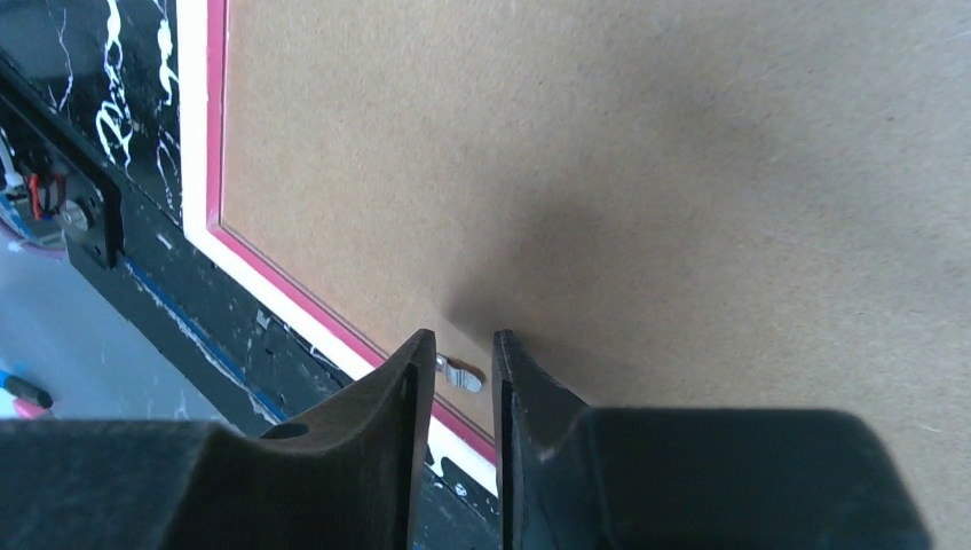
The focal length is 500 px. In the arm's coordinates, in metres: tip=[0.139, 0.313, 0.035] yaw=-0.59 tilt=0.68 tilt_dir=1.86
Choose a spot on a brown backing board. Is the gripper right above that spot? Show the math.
Brown backing board: pixel (648, 180)
Where the gripper would land: (475, 325)
Offset right in the picture ≈ 0.046 m
Offset up in the picture ≈ 0.053 m
Picture right, in the arm's axes = (cos(yaw), sin(yaw)) = (cos(-0.59), sin(-0.59)) = (0.831, -0.556)
Picture up, in the arm's axes = (-sin(yaw), cos(yaw)) = (0.556, 0.831)
Move = offset right × picture right + offset up × picture up = 0.046 × (0.831, -0.556) + 0.053 × (0.556, 0.831) = (0.068, 0.018) m
New position = tip + move = (0.139, 0.313) + (0.068, 0.018) = (0.207, 0.331) m
Distance to move = √(0.068² + 0.018²) = 0.070 m
Lined up (within 0.02 m)? 0.070 ≥ 0.02, so no
